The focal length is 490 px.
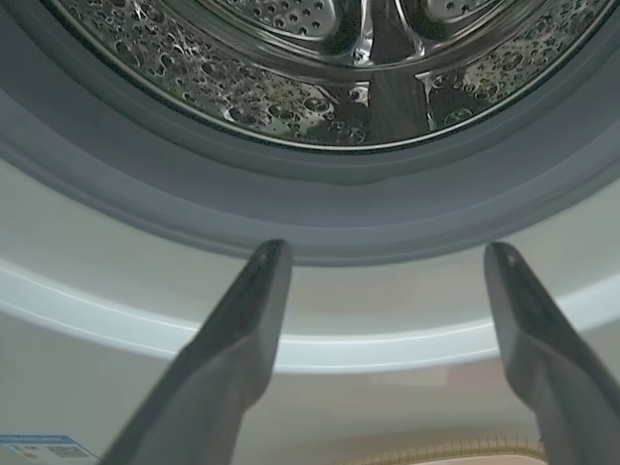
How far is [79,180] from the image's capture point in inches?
8.37

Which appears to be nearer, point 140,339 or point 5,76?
point 5,76

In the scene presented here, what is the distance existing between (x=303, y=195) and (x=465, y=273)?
0.296ft

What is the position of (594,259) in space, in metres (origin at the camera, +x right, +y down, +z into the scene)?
(0.136, 0.014, 0.216)

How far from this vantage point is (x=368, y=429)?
1.143 ft

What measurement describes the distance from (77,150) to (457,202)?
0.154 meters

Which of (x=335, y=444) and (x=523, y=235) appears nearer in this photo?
(x=523, y=235)

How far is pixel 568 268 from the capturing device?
22.3 cm

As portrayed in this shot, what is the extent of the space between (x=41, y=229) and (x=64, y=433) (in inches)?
8.14

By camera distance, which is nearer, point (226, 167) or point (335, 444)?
point (226, 167)

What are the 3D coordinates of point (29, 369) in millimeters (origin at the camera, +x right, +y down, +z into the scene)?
(-154, 76, 300)

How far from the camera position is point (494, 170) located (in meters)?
0.200

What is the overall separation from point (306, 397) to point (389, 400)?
5.3 cm

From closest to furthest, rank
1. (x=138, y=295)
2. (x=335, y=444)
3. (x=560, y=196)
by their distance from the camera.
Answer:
(x=560, y=196) → (x=138, y=295) → (x=335, y=444)

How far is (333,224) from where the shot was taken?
0.221m

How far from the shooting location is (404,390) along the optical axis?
0.989ft

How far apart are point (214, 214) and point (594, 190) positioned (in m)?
0.164

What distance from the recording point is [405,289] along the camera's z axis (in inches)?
9.71

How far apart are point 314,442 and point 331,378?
0.096 m

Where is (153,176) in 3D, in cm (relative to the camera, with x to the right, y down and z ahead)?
(-6.4, -2.4, 21.7)

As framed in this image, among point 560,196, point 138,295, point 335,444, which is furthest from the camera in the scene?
point 335,444

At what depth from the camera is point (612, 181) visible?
0.605 feet

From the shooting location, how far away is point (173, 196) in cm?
21.5
